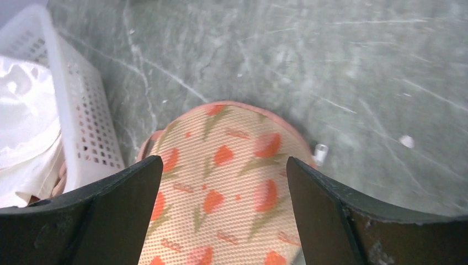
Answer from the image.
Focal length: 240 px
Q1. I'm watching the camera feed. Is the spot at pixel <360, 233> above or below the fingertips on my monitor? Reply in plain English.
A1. In the photo, the spot at pixel <360, 233> is below the fingertips.

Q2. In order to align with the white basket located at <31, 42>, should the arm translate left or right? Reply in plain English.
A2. For alignment with the white basket located at <31, 42>, the direction of travel is left.

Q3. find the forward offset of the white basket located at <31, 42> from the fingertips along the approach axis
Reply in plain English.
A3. The axial distance from the jaws to the white basket located at <31, 42> is 207 millimeters.

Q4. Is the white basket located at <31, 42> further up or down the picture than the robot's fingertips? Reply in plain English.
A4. The white basket located at <31, 42> is further up in the picture.

